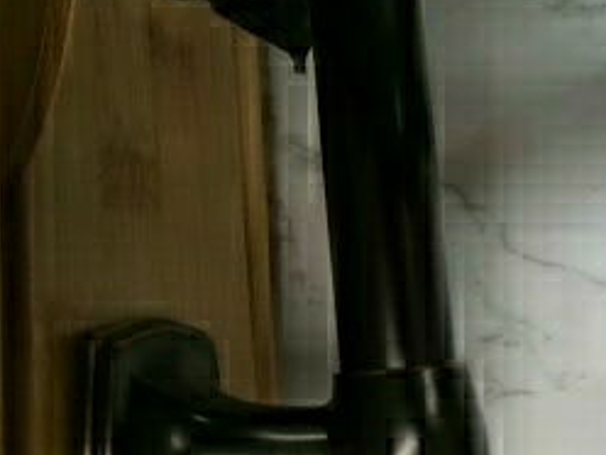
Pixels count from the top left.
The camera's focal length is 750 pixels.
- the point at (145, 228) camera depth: 15.4 centimeters
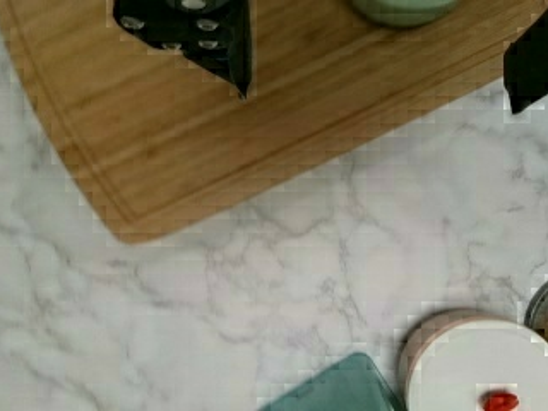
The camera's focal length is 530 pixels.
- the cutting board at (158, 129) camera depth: 42.5 centimeters
